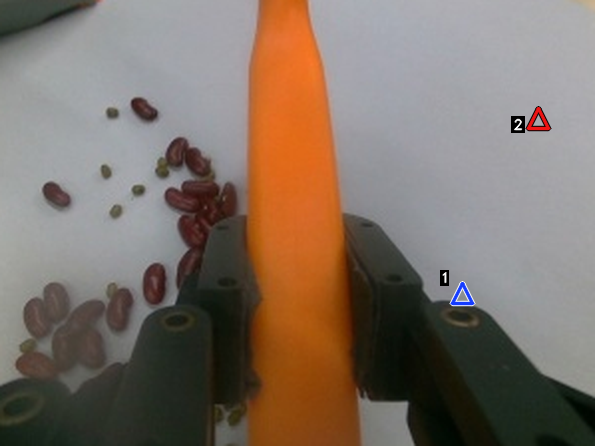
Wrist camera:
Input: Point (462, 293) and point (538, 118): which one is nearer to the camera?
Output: point (462, 293)
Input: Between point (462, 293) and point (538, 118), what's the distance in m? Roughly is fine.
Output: 0.12
